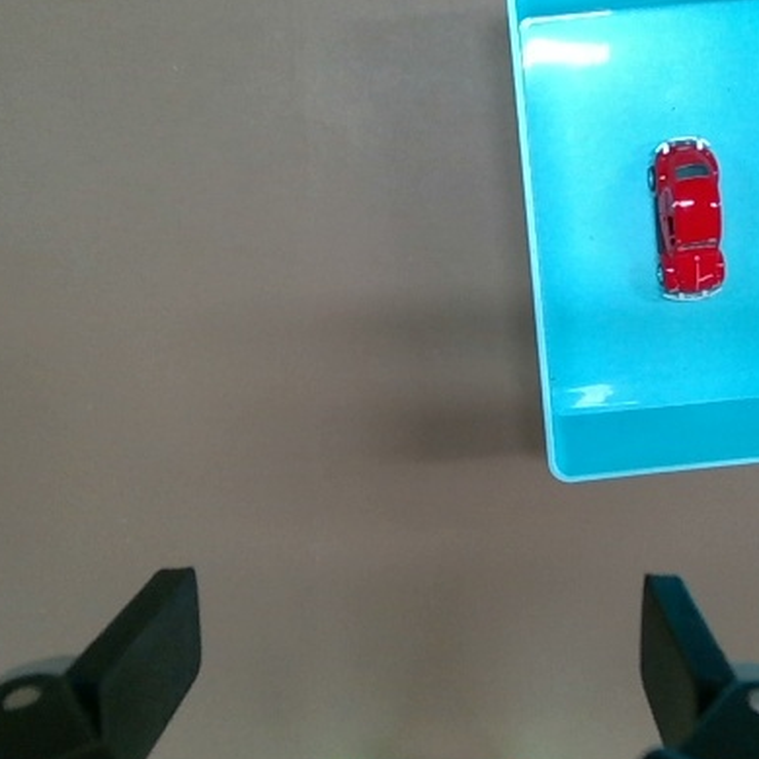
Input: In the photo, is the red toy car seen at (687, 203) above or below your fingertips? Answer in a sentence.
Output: The red toy car seen at (687, 203) appears above the fingertips in the photo.
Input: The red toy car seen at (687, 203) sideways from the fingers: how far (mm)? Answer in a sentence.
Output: The lateral move that lines the hand up with the red toy car seen at (687, 203) is 160 mm to the right.
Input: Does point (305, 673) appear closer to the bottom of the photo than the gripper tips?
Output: Yes.
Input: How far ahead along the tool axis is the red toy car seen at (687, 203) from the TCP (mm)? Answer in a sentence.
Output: Depth-wise, along the approach, the red toy car seen at (687, 203) lies in front of the fingers by 369 mm.
